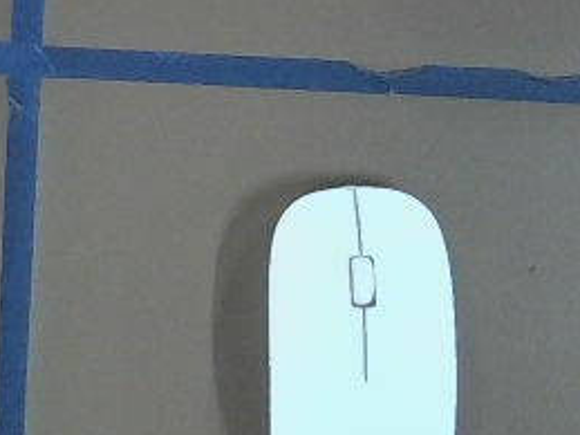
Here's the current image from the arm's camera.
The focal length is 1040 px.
<question>Estimate the distance between the camera and the mouse at 359,359. Give it in mm. Answer in a sentence.</question>
<answer>In camera coordinates, the mouse at 359,359 has a depth of 337 mm.</answer>
<question>Along the viewing direction, how far away is point 484,108? Give it in mm. Answer in a sentence.</question>
<answer>In this image, the depth of point 484,108 is roughly 339 mm.</answer>
<question>600 mm — is point 415,326 closer than that to the camera?</question>
<answer>Yes</answer>
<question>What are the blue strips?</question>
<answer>Blue tape.</answer>
<question>Camera distance of point 339,54? Give it in mm. Tell me briefly.</question>
<answer>Point 339,54 has a depth from the camera of 329 mm.</answer>
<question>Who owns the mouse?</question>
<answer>The photo can't show who owns it.</answer>
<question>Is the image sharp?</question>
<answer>No, it looks somewhat soft and low in resolution.</answer>
